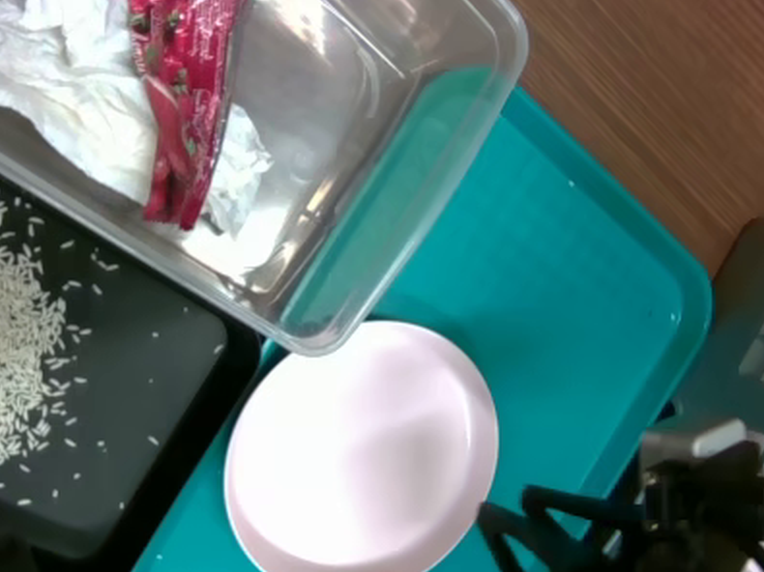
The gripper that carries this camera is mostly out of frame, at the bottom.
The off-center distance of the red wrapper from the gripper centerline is 7 centimetres left.
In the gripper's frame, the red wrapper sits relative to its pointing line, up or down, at 8 centimetres up.
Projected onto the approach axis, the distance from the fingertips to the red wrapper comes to 25 centimetres.
